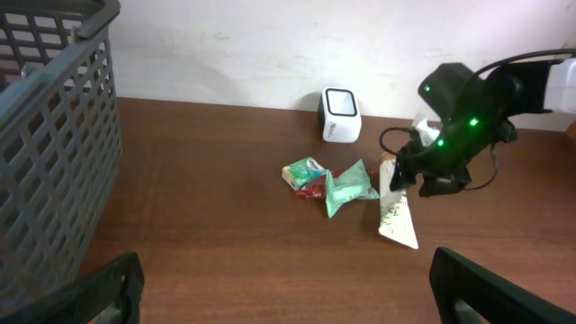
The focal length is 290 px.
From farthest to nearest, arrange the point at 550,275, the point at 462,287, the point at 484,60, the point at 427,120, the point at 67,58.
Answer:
the point at 427,120, the point at 484,60, the point at 550,275, the point at 67,58, the point at 462,287

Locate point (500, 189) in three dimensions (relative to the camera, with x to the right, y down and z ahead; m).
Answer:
(0.499, 0.063, 0.678)

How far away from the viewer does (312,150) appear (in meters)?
0.68

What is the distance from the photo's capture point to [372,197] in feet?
1.91

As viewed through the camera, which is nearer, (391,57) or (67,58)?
(67,58)

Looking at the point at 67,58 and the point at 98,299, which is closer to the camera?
the point at 98,299

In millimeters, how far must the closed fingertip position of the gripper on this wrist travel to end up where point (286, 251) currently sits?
389

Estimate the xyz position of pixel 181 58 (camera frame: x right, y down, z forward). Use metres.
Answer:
(-0.251, -0.243, 0.681)

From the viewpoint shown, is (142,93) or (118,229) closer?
(118,229)

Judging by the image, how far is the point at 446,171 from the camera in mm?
452

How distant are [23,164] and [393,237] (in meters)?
0.49

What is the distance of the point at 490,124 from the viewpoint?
0.38 m

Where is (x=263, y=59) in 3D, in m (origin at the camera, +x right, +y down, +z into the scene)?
(-0.060, -0.248, 0.703)

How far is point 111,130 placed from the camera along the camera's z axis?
44.6 centimetres

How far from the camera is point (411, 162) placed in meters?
0.48

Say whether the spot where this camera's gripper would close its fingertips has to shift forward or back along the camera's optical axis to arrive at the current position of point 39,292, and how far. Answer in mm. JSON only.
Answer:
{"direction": "forward", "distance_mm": 190}

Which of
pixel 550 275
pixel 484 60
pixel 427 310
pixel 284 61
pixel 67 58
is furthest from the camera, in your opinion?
pixel 484 60

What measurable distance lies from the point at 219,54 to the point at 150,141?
0.26 metres

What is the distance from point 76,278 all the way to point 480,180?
0.81 metres

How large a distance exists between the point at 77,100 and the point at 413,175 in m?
0.49

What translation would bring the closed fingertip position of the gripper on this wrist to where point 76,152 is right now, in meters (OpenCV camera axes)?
(-0.245, -0.046, 0.242)

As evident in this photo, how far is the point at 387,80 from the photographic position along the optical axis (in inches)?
30.34

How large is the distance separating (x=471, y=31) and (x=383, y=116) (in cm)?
28.9

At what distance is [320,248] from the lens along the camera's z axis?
0.48 meters

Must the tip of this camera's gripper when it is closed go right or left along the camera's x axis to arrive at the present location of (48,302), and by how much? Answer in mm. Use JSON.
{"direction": "left", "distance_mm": 54}

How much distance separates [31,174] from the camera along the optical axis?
0.25 meters

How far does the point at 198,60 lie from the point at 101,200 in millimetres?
396
